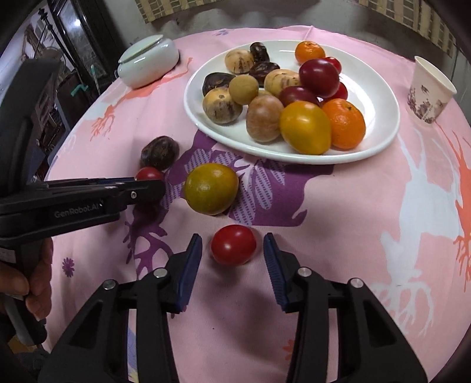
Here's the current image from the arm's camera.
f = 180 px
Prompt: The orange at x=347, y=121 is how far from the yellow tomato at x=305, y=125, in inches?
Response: About 1.7 in.

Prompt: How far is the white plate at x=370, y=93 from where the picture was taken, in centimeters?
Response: About 15.3 cm.

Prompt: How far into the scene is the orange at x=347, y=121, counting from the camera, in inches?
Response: About 4.4 in.

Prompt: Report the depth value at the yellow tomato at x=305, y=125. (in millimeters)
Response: About 107 mm.

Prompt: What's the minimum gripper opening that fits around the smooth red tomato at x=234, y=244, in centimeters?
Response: About 3.0 cm.

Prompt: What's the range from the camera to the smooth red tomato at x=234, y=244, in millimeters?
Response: About 113 mm.

